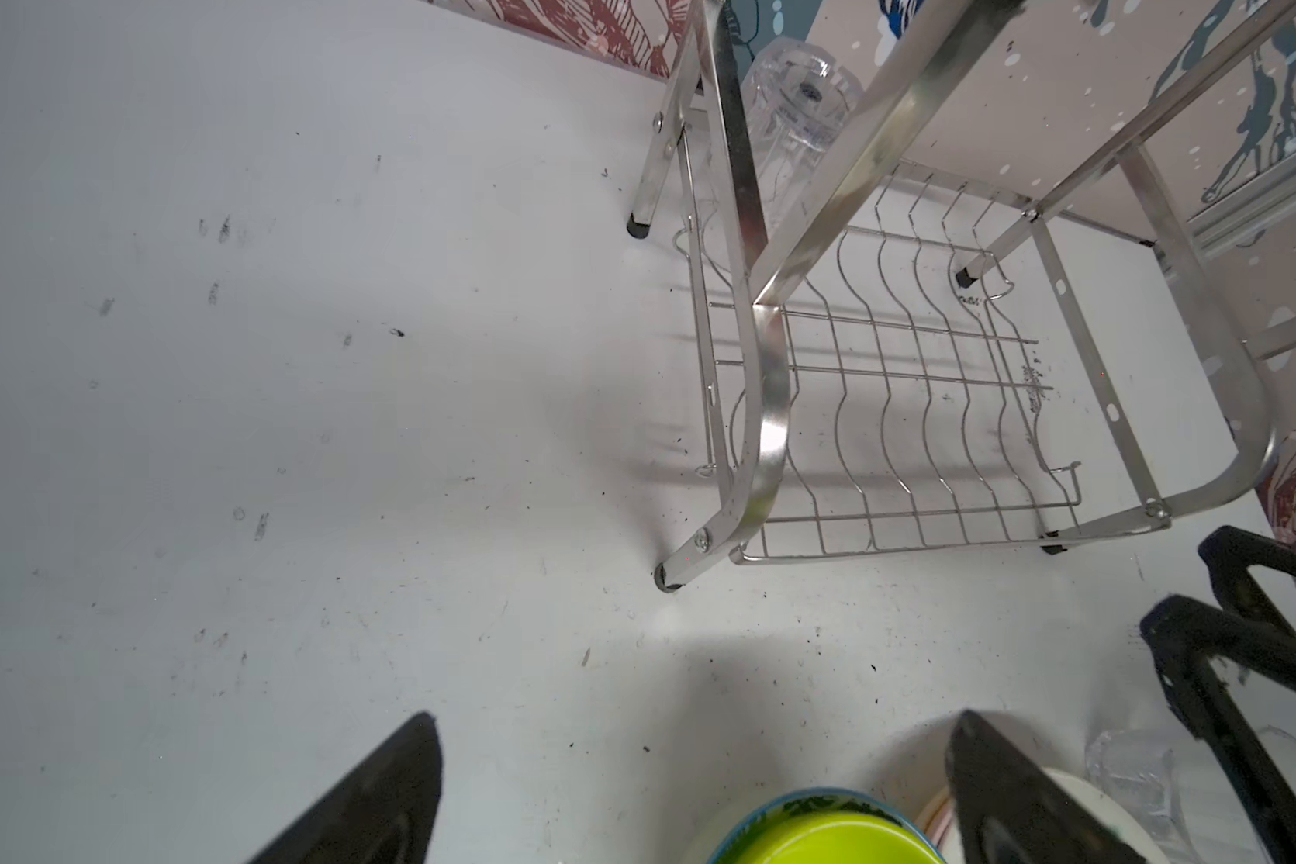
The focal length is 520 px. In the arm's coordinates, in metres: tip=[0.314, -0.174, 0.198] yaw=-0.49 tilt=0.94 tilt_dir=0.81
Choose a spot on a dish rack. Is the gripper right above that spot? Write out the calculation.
Dish rack: at (878, 393)
Going straight down, the gripper lands at: (552, 710)
Offset right in the picture ≈ 0.221 m
Offset up in the picture ≈ 0.200 m
Picture right, in the arm's axes = (cos(yaw), sin(yaw)) = (cos(-0.49), sin(-0.49)) = (0.882, -0.471)
Picture up, in the arm's axes = (-sin(yaw), cos(yaw)) = (0.471, 0.882)
Move = offset right · picture right + offset up · picture up = 0.221 · (0.882, -0.471) + 0.200 · (0.471, 0.882) = (0.289, 0.072) m
Target = tip + move = (0.314, -0.174) + (0.289, 0.072) = (0.603, -0.102) m
Length of the move = √(0.289² + 0.072²) = 0.298 m
Lined up (within 0.02 m)? 0.298 ≥ 0.02, so no
